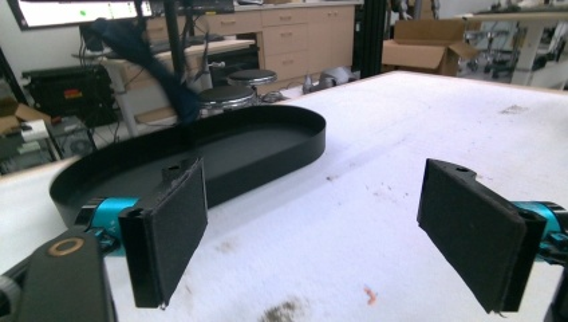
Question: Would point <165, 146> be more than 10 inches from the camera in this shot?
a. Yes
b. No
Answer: a

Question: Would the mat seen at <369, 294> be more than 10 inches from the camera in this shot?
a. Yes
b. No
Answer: b

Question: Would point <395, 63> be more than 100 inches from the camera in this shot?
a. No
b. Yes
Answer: a

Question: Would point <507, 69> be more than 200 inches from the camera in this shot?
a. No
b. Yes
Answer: a

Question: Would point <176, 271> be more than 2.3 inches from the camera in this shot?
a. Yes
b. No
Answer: a

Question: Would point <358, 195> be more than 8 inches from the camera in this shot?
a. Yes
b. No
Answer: a

